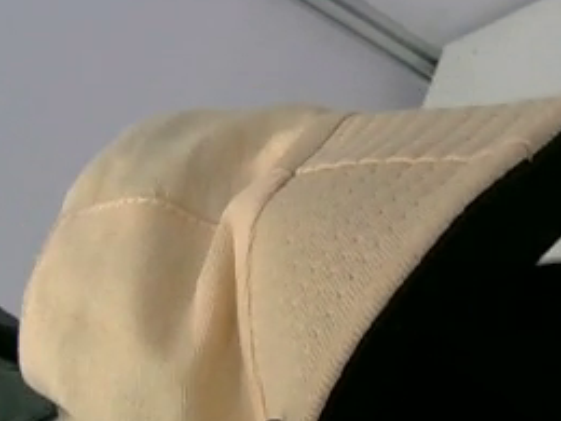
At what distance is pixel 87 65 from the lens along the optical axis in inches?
34.77

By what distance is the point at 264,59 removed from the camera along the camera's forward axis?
95.6cm

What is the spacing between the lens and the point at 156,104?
90.7cm

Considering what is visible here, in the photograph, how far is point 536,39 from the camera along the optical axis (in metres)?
0.812

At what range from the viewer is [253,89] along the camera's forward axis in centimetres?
94.7

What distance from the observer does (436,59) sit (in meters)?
1.009

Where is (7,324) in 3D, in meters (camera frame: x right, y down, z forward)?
(-0.112, 0.047, 0.346)

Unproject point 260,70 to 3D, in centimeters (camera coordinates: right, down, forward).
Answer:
(-2.2, -15.0, 95.2)

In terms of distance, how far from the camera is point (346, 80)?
99.0 cm

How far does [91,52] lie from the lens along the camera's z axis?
2.908 feet

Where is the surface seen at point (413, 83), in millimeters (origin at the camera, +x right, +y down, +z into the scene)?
(157, -147, 1022)

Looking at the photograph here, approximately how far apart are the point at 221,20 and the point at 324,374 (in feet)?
2.762

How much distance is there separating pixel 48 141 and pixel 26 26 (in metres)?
0.111

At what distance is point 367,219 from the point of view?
0.497 feet

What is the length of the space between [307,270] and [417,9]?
84.5 centimetres

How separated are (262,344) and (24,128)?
2.467ft
